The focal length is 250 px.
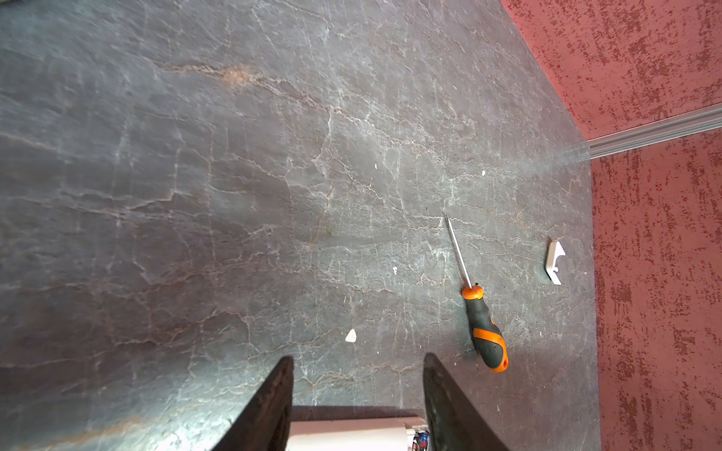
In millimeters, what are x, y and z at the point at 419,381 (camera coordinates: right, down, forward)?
(51, 122, 211)

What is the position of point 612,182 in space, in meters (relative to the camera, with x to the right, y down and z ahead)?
(0.615, -0.094, 0.612)

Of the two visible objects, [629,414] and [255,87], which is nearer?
[255,87]

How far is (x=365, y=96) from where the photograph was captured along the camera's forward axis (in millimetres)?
206

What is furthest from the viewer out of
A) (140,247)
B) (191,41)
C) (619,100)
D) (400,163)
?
(619,100)

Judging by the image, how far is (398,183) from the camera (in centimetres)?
21.9

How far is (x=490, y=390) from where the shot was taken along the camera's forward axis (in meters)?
0.271

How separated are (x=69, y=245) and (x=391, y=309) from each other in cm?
18.2

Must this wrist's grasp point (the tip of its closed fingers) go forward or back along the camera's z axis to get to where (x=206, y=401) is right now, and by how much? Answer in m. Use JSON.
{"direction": "forward", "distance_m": 0.031}

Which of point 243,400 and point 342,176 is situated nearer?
point 243,400

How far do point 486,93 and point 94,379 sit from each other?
1.380 ft

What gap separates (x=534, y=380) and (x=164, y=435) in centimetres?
40.0

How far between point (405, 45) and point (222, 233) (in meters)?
0.230

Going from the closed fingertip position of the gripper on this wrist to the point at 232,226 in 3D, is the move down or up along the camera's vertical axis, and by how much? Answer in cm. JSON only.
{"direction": "up", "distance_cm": 5.0}

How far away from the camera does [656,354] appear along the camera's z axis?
482 mm

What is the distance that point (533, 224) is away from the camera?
37.9cm

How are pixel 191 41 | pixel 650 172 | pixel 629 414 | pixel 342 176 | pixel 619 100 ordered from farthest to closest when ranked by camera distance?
pixel 650 172, pixel 619 100, pixel 629 414, pixel 342 176, pixel 191 41

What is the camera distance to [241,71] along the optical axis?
151 millimetres

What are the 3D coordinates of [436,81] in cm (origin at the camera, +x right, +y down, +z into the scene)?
(8.3, -14.0, 26.7)

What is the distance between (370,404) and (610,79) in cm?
68.8

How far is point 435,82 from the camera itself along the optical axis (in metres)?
0.266

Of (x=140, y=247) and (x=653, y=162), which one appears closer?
(x=140, y=247)

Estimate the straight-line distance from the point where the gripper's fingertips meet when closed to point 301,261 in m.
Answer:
0.081

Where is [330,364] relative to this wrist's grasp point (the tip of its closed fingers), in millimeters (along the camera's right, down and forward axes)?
(-17, 35, 71)

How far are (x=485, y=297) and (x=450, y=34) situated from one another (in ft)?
0.931

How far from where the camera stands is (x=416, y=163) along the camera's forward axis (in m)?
0.236

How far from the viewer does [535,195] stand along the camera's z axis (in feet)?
1.295
